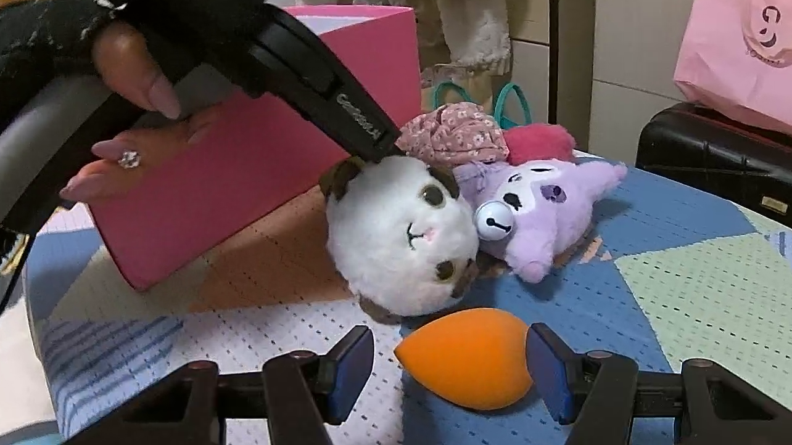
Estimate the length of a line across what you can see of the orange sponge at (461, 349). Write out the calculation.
Actual size ≈ 3.8 cm
Edges: (459, 311), (466, 408)
Size in pixels = √((466 − 459)² + (408 − 311)²) = 97 px
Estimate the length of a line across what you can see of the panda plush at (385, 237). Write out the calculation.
Actual size ≈ 6.8 cm
Edges: (327, 250), (472, 218)
Size in pixels = √((472 − 327)² + (250 − 218)²) = 148 px
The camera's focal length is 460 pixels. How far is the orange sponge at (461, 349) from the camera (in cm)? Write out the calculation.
Distance from the camera = focal length × actual size / size in pixels = 460 × 3.8 / 97 = 18.0 cm
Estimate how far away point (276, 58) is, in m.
0.146
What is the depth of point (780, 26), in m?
0.572
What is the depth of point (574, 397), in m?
0.093
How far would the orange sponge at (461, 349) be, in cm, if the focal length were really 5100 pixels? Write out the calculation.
Distance from the camera = focal length × actual size / size in pixels = 5100 × 3.8 / 97 = 199.8 cm
